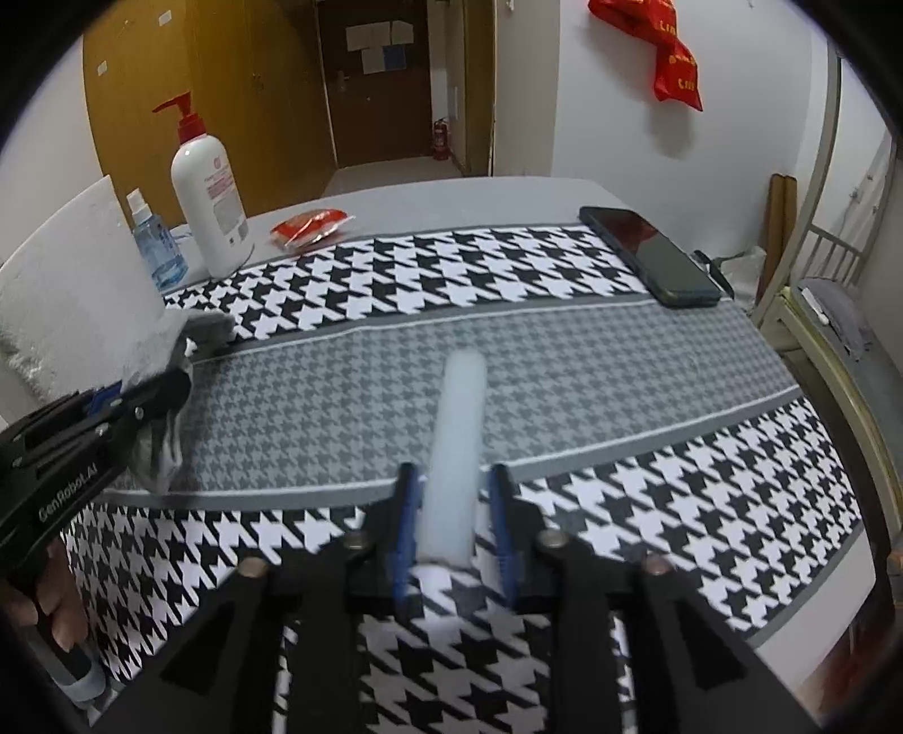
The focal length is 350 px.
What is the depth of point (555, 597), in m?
0.06
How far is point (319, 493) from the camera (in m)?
0.15
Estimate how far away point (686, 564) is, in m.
0.11
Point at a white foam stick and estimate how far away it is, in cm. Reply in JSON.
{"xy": [446, 531], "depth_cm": 11.1}
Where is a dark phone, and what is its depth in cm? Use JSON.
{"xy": [660, 263], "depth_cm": 24.5}
